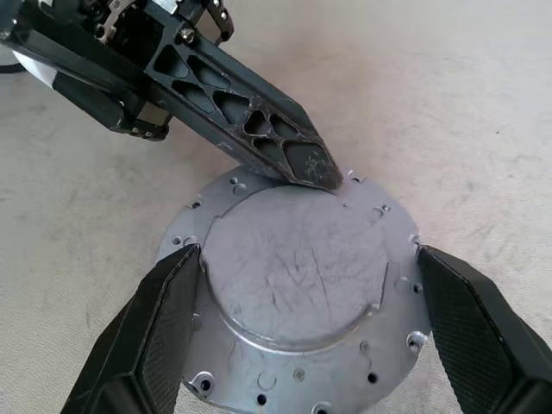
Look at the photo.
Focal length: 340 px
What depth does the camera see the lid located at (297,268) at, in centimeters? 10.1
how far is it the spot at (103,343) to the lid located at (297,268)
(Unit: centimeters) 5.5
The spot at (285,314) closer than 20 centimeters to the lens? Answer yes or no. yes
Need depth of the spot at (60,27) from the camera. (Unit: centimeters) 8.8
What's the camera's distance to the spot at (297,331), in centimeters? 9.1
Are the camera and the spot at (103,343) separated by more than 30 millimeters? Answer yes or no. yes
